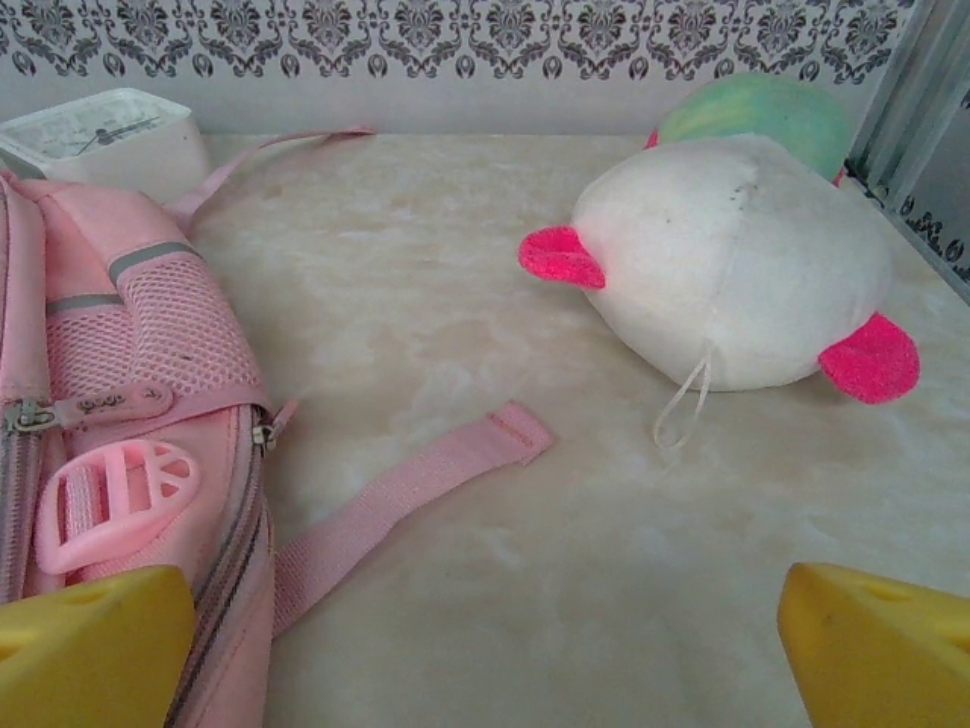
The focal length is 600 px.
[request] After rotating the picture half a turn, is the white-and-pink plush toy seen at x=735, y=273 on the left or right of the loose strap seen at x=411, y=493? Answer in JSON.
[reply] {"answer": "left"}
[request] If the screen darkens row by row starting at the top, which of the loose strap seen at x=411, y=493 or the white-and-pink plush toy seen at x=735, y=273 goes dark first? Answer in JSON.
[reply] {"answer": "the white-and-pink plush toy"}
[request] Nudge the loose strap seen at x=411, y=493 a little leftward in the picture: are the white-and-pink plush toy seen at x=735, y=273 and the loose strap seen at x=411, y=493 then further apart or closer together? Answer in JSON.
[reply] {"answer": "further apart"}
